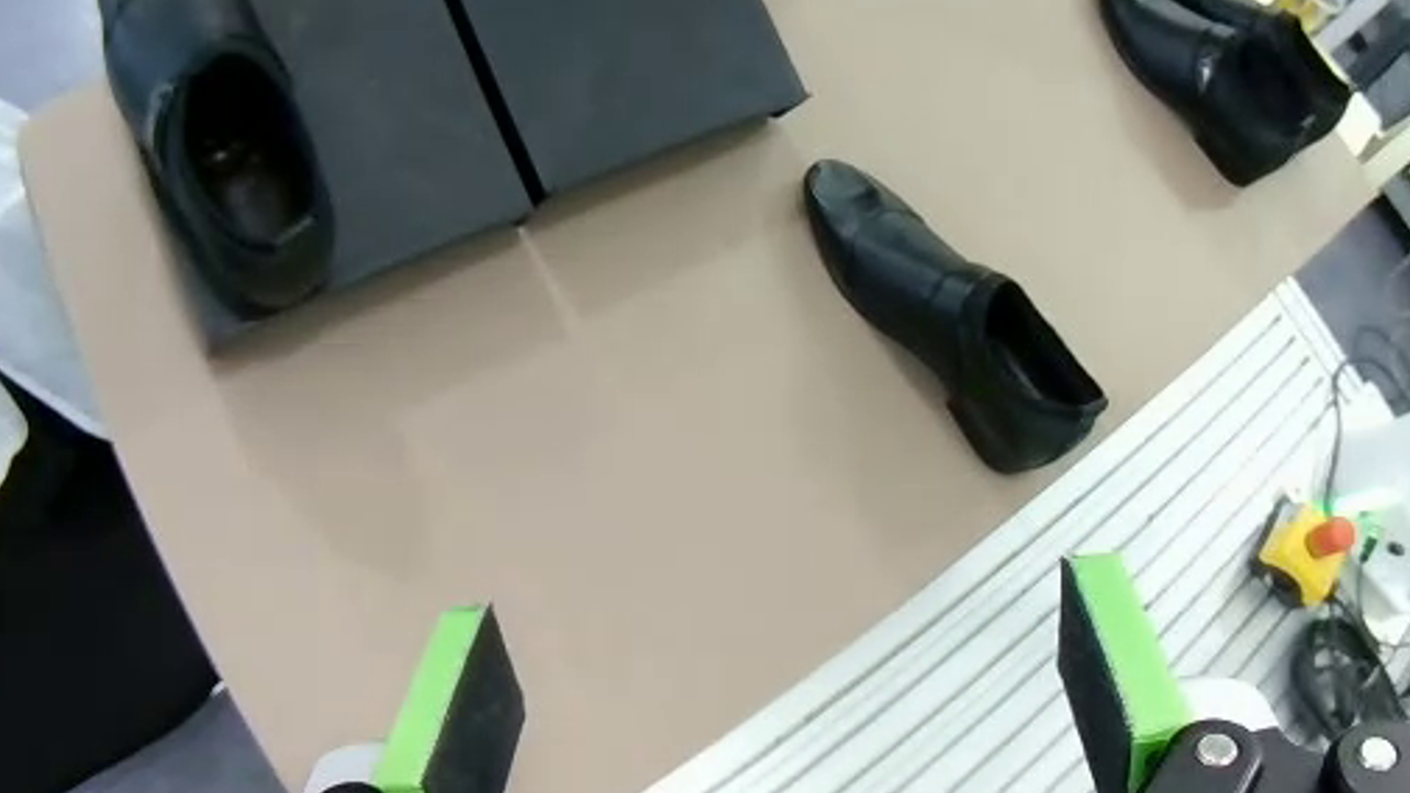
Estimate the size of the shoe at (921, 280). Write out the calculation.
True size ≈ 27.2 cm
Endpoints: (821, 162), (1068, 451)
Size in pixels = √((1068 − 821)² + (451 − 162)²) = 380 px
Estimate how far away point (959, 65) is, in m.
0.867
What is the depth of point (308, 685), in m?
0.511
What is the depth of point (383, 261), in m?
0.560
